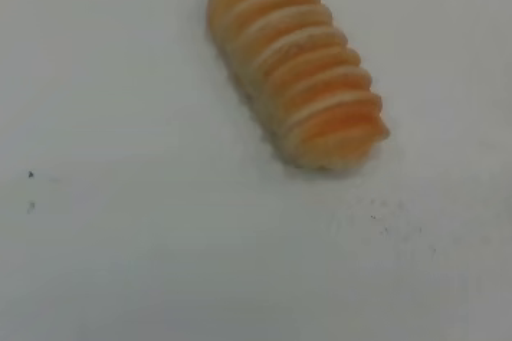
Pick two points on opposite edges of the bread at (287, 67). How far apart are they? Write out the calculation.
Real size ≈ 5.9 cm
Opposite edges: (246, 91), (344, 36)
Size in the image = √((344 − 246)² + (91 − 36)²) = 112 px
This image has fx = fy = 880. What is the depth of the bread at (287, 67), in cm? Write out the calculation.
Distance from the camera = focal length × real size / size in the image = 880 × 5.9 / 112 = 46.4 cm
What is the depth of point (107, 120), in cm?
52.1
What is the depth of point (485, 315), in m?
0.451
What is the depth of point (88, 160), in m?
0.509
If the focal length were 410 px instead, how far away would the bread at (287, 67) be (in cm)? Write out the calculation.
Distance from the camera = focal length × real size / size in the image = 410 × 5.9 / 112 = 21.6 cm
